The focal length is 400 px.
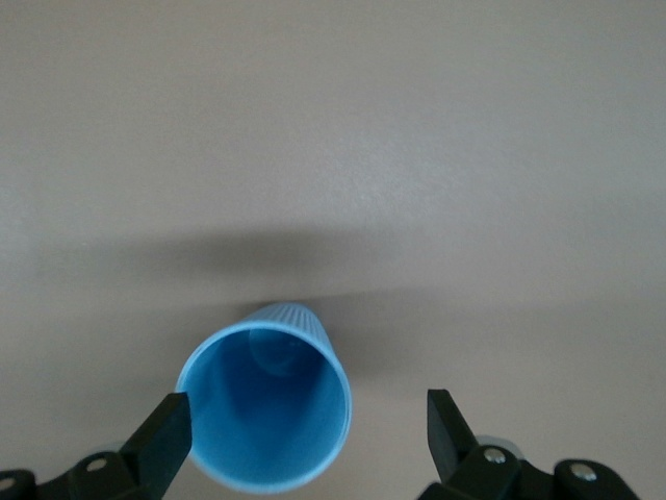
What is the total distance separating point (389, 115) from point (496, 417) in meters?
0.229

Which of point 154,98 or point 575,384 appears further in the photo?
point 575,384

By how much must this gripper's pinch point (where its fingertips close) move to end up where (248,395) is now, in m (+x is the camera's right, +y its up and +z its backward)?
(-0.042, -0.026, -0.077)

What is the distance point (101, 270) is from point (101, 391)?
8.7 centimetres

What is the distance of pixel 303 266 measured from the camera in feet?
0.915

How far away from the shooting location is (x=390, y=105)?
0.887ft

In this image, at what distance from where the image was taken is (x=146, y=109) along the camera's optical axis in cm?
26.6

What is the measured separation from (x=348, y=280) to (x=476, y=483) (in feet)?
0.632

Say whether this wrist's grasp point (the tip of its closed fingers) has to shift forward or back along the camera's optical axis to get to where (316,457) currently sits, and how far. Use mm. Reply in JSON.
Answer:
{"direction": "forward", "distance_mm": 21}

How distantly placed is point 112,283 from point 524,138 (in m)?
0.301

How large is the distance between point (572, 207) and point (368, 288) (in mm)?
154

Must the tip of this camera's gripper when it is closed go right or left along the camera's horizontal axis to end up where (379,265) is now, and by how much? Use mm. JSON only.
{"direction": "right", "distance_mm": 41}

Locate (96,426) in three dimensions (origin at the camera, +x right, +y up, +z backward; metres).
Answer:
(-0.171, -0.125, -0.285)

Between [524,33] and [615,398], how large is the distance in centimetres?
26.8

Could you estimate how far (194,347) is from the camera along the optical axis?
282 mm

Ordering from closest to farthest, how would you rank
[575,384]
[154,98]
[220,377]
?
[220,377] < [154,98] < [575,384]

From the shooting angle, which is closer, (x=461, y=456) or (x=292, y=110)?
(x=461, y=456)

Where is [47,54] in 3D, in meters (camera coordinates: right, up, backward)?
(-0.188, 0.129, -0.261)

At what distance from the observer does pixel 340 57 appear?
0.874ft

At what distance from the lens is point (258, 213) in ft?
0.901

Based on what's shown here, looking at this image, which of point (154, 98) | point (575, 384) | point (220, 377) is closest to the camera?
point (220, 377)

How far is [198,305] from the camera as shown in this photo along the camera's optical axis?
279 mm

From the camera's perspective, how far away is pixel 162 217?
0.273 metres

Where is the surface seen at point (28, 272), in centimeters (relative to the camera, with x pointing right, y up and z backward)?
(-21.1, -1.4, -27.4)

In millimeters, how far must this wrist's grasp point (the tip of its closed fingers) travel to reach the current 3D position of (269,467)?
54

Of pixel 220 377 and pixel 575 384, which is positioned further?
pixel 575 384

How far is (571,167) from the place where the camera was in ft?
0.910
